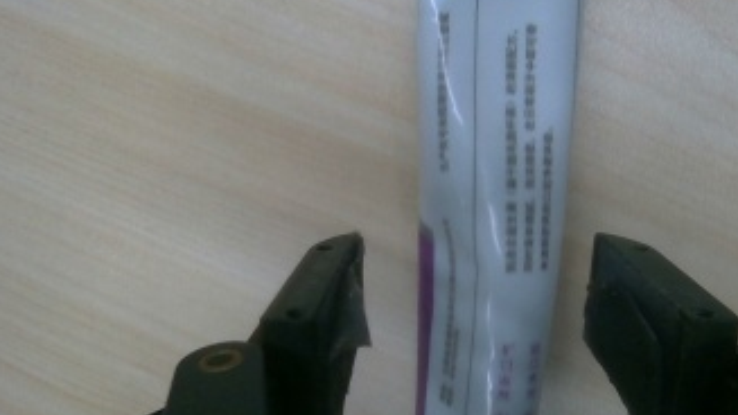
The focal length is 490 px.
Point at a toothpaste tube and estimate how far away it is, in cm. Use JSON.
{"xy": [502, 12], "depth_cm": 10.3}
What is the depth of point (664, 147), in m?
0.123
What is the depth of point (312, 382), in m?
0.071
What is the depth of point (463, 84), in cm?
10.4
